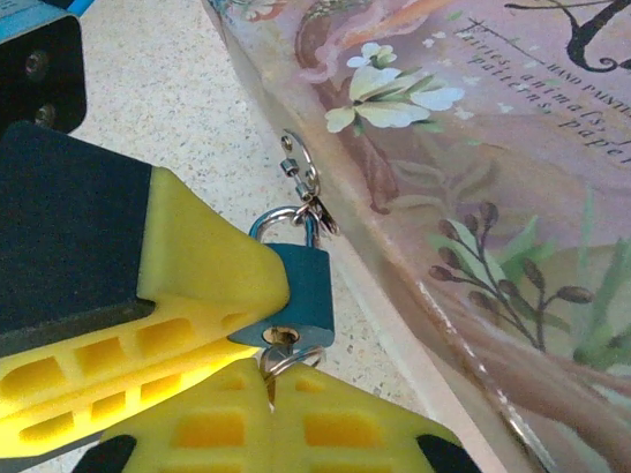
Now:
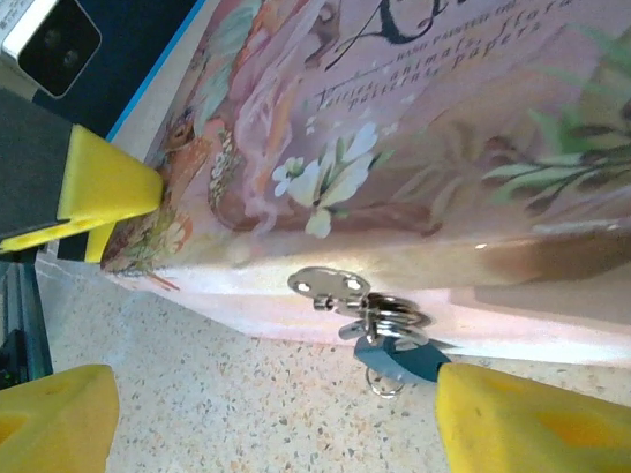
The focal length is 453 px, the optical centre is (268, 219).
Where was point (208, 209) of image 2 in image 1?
moved
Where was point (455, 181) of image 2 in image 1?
moved
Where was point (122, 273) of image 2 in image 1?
moved
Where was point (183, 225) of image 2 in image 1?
moved
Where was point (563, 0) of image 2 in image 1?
out of view
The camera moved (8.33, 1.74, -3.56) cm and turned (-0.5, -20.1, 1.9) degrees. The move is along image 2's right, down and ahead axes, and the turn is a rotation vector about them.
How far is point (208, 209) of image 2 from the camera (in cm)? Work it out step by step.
Same point in image 1: it moved, so can't triangulate
Depth ≈ 15.2 cm
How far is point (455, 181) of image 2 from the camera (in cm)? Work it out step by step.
Same point in image 1: it moved, so can't triangulate
Depth ≈ 8.7 cm
